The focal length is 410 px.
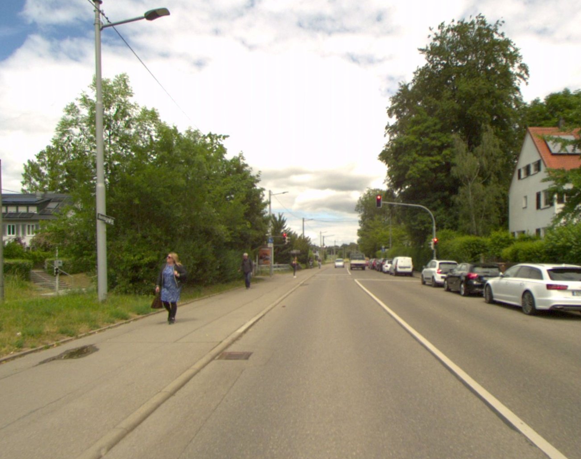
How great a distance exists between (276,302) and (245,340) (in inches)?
257

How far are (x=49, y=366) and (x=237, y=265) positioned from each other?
17.7 m

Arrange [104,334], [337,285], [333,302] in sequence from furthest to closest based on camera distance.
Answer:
1. [337,285]
2. [333,302]
3. [104,334]

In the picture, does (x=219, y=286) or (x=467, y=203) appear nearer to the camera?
(x=219, y=286)

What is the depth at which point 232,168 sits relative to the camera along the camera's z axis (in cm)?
2716

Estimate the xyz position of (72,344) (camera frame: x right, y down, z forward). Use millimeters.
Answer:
(-4071, 2196, 7932)

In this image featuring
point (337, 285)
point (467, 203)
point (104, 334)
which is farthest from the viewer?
point (467, 203)

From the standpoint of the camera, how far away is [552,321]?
34.2 ft

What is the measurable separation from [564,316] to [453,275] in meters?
6.91

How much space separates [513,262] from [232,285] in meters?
15.6

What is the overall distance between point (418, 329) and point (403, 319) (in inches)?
60.6

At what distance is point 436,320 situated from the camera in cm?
1034

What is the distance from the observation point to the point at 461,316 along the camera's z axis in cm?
1114

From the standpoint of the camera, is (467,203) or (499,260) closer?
(499,260)

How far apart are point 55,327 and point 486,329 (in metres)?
9.43

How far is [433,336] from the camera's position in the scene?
8282 millimetres

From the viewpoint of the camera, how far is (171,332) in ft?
30.3

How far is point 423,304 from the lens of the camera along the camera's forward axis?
1393 centimetres

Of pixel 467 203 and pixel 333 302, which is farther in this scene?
pixel 467 203

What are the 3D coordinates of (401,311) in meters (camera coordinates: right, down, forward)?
(3.46, 2.53, 12.16)

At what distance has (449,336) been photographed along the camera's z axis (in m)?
8.14

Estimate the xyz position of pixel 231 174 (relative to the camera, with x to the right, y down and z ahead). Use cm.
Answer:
(-373, -352, 2747)

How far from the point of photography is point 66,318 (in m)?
9.81
